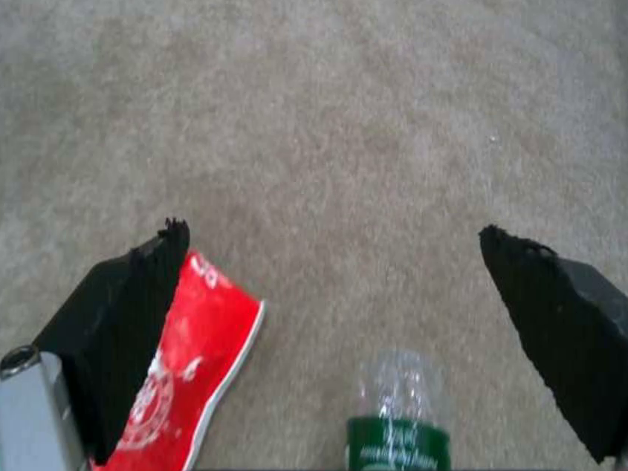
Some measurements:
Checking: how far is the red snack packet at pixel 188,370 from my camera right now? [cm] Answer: 21.4 cm.
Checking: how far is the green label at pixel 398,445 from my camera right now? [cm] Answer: 18.7 cm.
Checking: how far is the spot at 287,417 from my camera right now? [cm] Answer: 24.4 cm.
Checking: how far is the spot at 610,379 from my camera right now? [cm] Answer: 7.6 cm.
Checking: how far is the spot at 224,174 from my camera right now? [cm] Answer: 32.5 cm.
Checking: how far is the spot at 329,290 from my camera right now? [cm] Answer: 29.2 cm.
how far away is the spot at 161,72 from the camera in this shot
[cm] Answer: 36.7 cm.
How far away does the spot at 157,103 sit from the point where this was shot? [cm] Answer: 34.7 cm.
